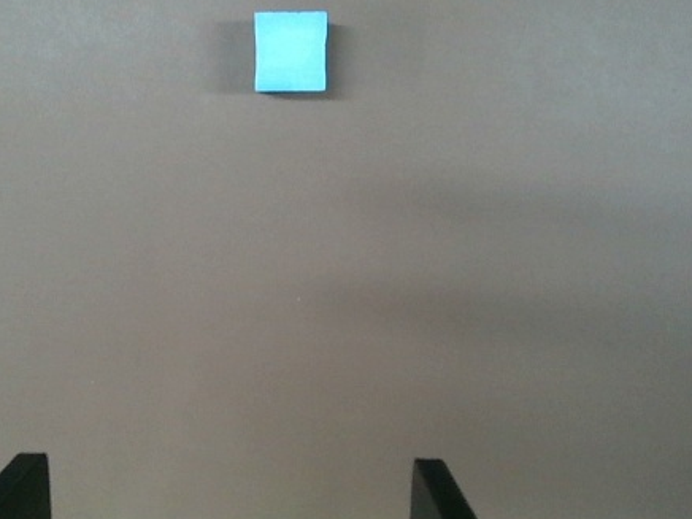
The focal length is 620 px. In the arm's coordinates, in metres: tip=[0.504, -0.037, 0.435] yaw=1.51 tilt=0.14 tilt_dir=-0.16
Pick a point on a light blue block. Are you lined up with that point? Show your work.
Light blue block: pixel (291, 38)
Spot straight below the gripper: (265, 225)
Error right in the picture ≈ 0.026 m
Error up in the picture ≈ 0.162 m
Picture right, in the arm's axes = (cos(yaw), sin(yaw)) = (cos(1.51), sin(1.51)) = (0.061, 0.998)
Picture up, in the arm's axes = (-sin(yaw), cos(yaw)) = (-0.998, 0.061)
Move = error right * picture right + error up * picture up = 0.026 * (0.061, 0.998) + 0.162 * (-0.998, 0.061) = (-0.160, 0.036) m
Target = tip + move = (0.504, -0.037) + (-0.160, 0.036) = (0.344, -0.001) m
Distance to move = sqrt((-0.160)^2 + 0.036^2) = 0.164 m
Lined up (within 0.02 m)? 0.164 >= 0.02, so no
